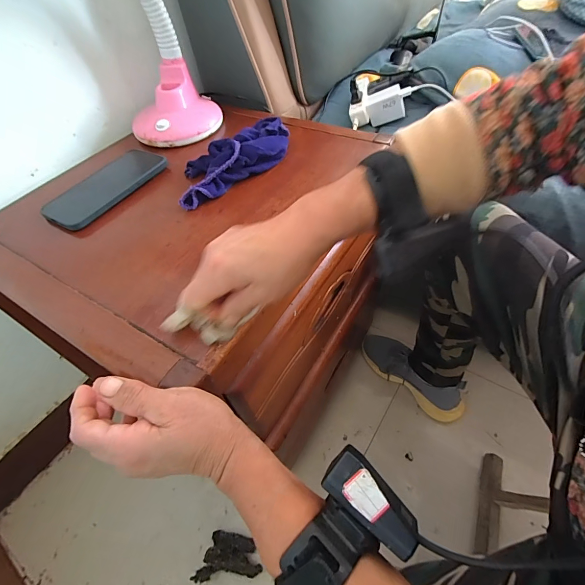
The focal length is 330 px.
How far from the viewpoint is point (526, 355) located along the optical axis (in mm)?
384

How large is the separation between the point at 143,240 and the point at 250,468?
0.918ft

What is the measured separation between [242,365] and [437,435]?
0.553 meters

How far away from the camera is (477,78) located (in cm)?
55.2

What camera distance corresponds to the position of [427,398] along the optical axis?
2.277 ft

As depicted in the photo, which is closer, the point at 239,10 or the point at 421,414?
the point at 239,10

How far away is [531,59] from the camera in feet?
1.847

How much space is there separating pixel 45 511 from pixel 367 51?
115.3cm

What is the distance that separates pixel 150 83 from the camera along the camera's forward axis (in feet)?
1.947

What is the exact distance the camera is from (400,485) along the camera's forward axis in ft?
2.087

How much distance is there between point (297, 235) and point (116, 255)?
240 mm

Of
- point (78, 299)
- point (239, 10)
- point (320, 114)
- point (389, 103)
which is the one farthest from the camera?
point (320, 114)

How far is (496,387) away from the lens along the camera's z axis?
73.7cm

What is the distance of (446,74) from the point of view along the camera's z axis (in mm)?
564

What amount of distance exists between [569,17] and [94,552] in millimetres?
1381

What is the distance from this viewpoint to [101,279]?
355 millimetres

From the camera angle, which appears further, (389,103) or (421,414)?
(421,414)

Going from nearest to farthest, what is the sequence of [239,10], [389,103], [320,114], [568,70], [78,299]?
[568,70] → [78,299] → [239,10] → [389,103] → [320,114]

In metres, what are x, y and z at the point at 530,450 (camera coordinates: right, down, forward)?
(0.470, 0.312, 0.656)

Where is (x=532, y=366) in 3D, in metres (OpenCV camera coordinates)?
(0.274, 0.084, 0.378)

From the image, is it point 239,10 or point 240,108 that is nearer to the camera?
point 239,10

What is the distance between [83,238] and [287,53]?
0.455 meters

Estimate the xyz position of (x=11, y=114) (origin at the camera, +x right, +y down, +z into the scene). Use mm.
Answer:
(-401, -254, 474)
